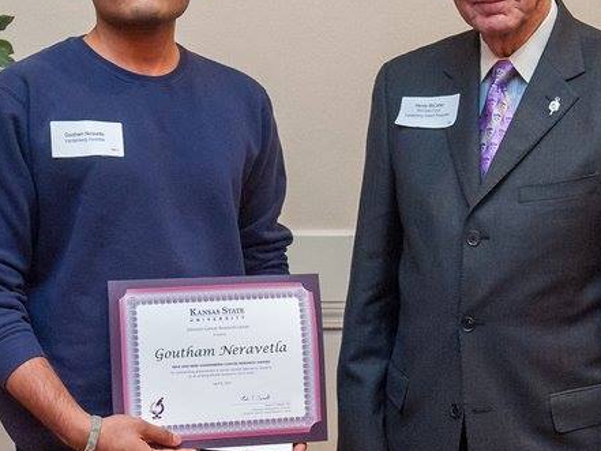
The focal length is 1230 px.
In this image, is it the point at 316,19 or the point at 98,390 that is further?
the point at 316,19

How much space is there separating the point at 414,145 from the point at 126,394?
0.59 meters

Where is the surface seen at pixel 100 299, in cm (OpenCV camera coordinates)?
(-30, 11, 182)

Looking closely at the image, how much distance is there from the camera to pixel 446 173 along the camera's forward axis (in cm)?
188

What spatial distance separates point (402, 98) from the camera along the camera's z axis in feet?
6.51

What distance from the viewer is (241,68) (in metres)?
2.85

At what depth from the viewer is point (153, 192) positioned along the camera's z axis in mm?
1836

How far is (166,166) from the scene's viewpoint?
73.2 inches

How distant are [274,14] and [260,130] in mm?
863

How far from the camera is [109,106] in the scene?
1.84 metres

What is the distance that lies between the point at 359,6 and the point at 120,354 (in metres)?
1.33

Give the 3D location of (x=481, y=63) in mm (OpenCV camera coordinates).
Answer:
(282, -252, 1945)

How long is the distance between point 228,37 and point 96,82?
1027mm

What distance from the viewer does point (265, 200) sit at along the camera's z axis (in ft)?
6.78

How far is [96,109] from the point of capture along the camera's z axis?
1.83m

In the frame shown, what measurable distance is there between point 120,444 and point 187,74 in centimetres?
59

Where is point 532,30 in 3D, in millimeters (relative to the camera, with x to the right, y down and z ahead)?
(351, -295, 1897)

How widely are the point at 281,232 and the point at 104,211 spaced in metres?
0.40

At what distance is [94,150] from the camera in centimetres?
181

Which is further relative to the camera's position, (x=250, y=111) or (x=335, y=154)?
(x=335, y=154)
